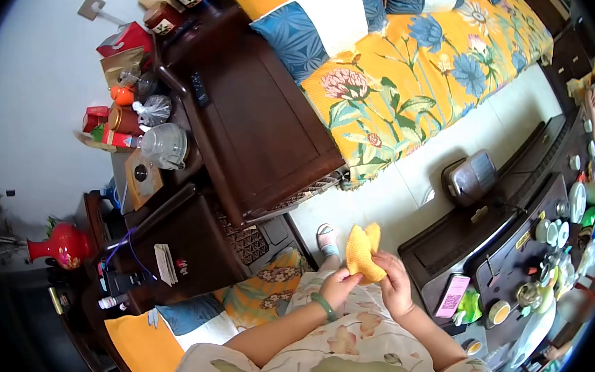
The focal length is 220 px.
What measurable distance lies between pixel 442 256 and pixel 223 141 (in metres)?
0.861

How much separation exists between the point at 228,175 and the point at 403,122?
23.62 inches

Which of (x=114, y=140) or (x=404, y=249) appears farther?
(x=404, y=249)

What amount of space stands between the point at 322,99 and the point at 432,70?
1.539 feet

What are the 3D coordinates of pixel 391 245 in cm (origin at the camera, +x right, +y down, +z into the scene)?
(50.3, 32.3, 104.7)

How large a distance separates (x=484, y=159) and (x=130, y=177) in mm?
1599

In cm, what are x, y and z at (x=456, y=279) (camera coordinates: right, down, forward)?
(50.4, 30.6, 49.6)

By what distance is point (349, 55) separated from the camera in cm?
71.4

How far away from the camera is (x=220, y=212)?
0.632 meters

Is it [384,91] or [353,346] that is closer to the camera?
[353,346]

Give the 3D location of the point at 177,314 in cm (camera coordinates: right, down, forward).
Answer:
(-50.7, 55.8, 69.2)

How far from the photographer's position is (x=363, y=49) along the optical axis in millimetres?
693

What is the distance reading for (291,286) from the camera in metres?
0.781

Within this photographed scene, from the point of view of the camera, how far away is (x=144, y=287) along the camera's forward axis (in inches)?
26.01

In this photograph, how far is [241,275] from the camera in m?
0.580

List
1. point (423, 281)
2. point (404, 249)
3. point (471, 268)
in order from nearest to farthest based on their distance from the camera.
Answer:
point (471, 268) → point (423, 281) → point (404, 249)

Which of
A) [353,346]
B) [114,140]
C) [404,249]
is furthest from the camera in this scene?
[404,249]

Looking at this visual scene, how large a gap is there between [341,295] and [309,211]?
0.793m

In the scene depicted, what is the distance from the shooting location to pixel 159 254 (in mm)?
622

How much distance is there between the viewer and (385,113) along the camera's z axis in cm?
68.2

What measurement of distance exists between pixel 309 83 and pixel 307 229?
0.733 m

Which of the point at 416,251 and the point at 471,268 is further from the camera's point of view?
the point at 416,251

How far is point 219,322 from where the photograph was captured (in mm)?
783
